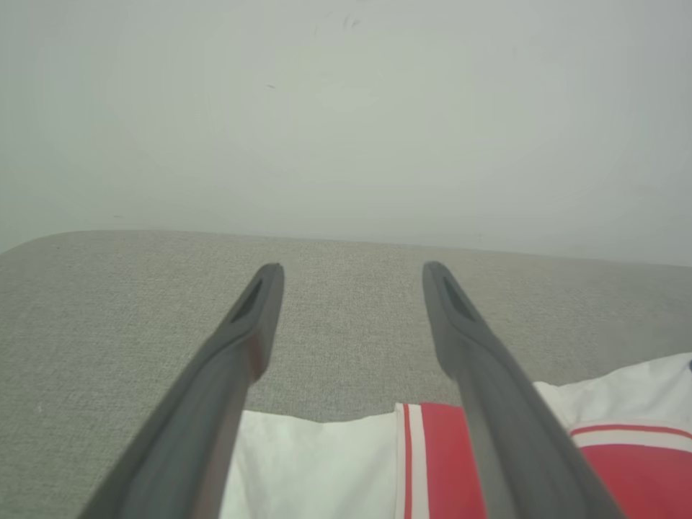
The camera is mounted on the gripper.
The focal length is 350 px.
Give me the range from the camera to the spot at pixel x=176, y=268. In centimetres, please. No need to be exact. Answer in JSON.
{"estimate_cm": 37}

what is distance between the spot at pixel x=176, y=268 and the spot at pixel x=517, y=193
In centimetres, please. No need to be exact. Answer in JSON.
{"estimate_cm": 53}

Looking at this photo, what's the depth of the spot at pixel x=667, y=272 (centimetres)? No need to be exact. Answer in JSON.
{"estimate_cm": 44}

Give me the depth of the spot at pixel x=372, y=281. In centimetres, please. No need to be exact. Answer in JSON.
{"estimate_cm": 37}

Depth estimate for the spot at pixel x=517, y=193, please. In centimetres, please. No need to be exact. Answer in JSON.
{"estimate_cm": 58}

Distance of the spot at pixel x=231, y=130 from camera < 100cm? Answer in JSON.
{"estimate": true}

